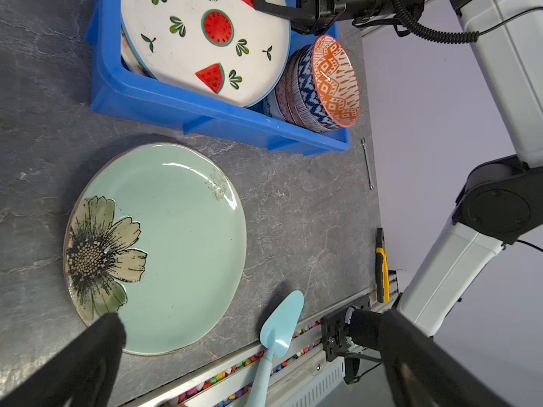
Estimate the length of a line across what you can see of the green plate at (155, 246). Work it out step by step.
Physical span ~ 19.5 cm
Edge pixels: (81, 194), (231, 300)
Span in the image = sqrt((231 - 81)**2 + (300 - 194)**2) = 184 px
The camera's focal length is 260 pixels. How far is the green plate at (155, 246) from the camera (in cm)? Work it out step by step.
Depth = focal length * physical span / span in the image = 260 * 19.5 / 184 = 27.6 cm
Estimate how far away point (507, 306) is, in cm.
59.4
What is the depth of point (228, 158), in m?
0.366
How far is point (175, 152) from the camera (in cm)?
28.7
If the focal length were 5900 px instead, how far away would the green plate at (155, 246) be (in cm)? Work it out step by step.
Depth = focal length * physical span / span in the image = 5900 * 19.5 / 184 = 625.3 cm
